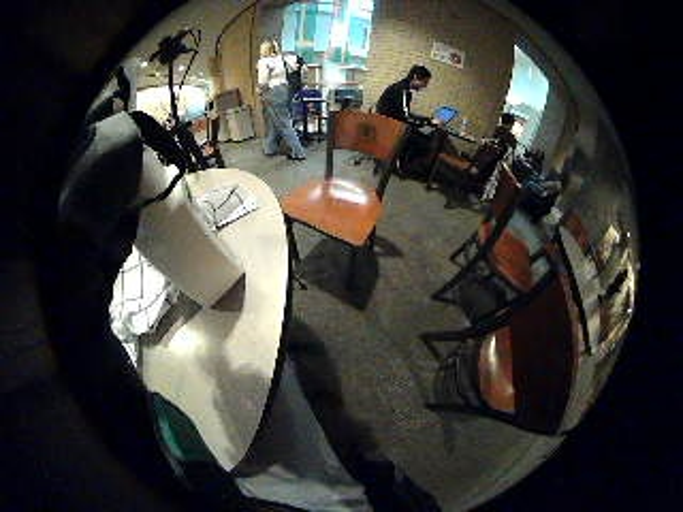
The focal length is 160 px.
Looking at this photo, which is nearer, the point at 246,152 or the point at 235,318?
the point at 235,318

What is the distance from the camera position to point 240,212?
0.795 feet

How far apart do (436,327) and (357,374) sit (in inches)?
20.14

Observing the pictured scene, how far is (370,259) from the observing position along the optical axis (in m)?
1.054

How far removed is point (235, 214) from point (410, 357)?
940 mm

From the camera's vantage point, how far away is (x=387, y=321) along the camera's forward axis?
816 mm

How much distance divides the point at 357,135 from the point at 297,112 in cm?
219.5

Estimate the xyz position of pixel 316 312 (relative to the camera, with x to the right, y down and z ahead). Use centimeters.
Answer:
(-16.1, 35.8, 82.8)

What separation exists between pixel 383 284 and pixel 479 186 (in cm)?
189.7

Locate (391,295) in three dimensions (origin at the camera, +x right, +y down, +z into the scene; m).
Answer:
(0.265, 0.289, 0.909)

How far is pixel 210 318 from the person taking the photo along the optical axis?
13.7 centimetres

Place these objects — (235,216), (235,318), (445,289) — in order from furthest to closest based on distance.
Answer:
1. (445,289)
2. (235,216)
3. (235,318)

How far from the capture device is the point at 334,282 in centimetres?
94.2

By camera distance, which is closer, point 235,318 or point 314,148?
point 235,318

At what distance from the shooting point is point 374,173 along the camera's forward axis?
1.700 meters

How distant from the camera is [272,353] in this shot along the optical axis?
127mm

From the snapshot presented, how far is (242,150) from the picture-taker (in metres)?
2.139

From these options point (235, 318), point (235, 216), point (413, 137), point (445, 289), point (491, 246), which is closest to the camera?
point (235, 318)

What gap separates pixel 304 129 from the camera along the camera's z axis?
2.115 meters

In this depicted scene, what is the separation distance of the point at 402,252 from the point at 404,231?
0.703 ft

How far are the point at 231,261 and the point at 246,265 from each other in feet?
0.135

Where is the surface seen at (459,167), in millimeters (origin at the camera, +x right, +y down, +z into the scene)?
(1066, -747, 1217)

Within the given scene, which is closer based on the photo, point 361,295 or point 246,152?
point 361,295
